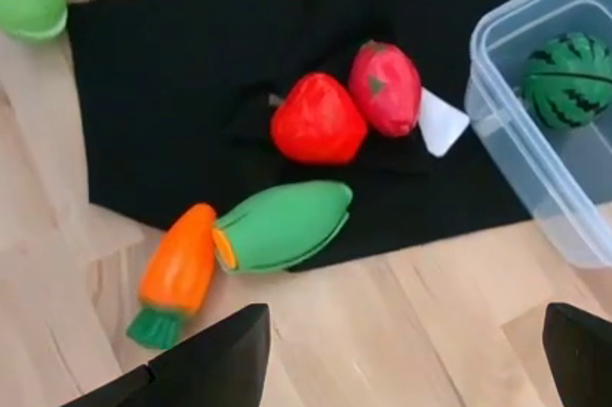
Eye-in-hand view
Wedging a spacer between the orange carrot and the dark-green striped ball, should it be placed just right or left of the dark-green striped ball in the image?
[A] right
[B] left
B
If you scanned the image starting at its right edge, which would you reach last, the dark-green striped ball or the orange carrot?
[A] the dark-green striped ball
[B] the orange carrot
B
Scanning this photo from top to bottom, which of the dark-green striped ball or the orange carrot do you reach last?
[A] the dark-green striped ball
[B] the orange carrot
B
